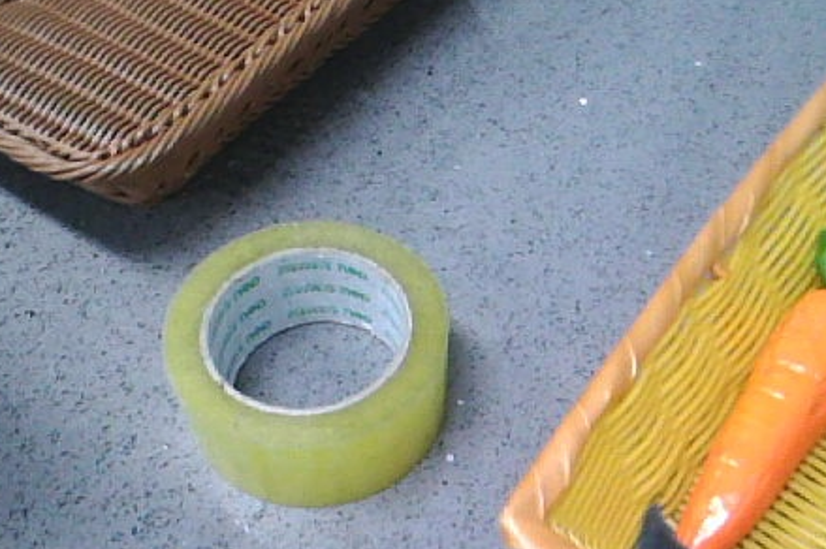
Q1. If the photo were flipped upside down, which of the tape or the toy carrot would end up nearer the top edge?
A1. The toy carrot.

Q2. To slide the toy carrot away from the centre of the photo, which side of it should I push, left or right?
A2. Left.

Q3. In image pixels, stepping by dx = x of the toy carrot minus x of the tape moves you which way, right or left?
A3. Right.

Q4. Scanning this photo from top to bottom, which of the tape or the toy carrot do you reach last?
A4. The toy carrot.

